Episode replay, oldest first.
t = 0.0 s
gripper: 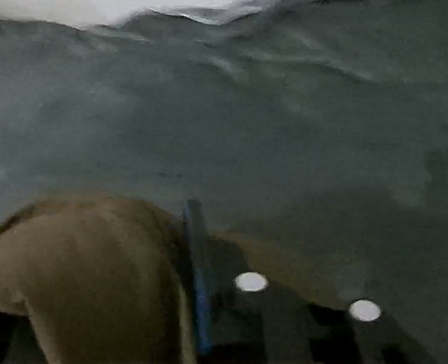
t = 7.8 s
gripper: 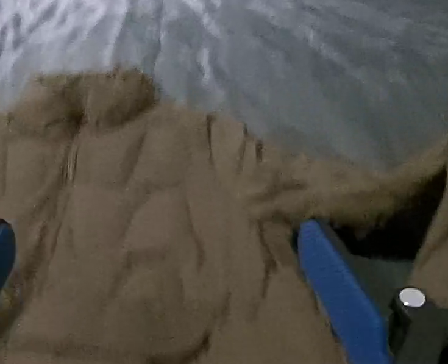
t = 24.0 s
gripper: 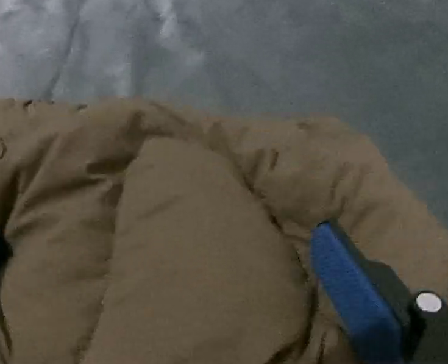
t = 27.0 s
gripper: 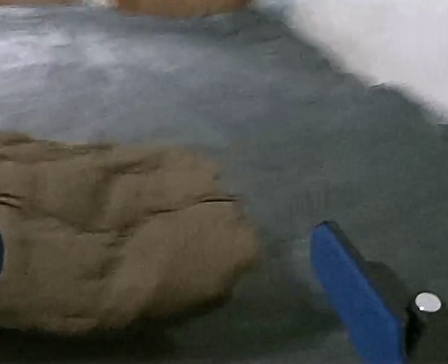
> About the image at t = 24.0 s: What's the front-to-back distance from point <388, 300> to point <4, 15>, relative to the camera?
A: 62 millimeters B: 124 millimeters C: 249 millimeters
C
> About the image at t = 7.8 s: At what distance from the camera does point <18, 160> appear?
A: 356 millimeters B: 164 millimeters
A
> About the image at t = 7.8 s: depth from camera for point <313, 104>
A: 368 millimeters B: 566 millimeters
B
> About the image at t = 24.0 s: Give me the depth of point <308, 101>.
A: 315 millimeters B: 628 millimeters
A
